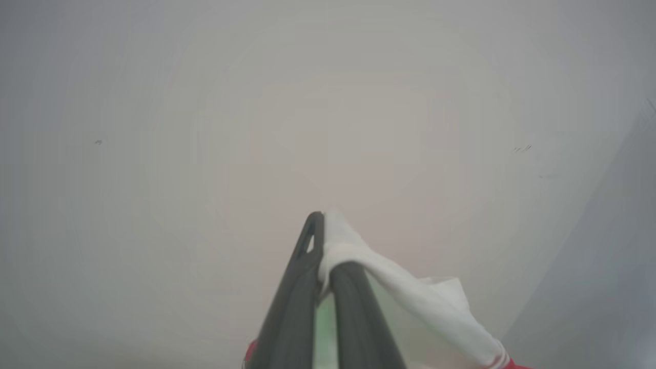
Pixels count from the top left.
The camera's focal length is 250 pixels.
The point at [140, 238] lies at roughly 12.2 inches from the camera.
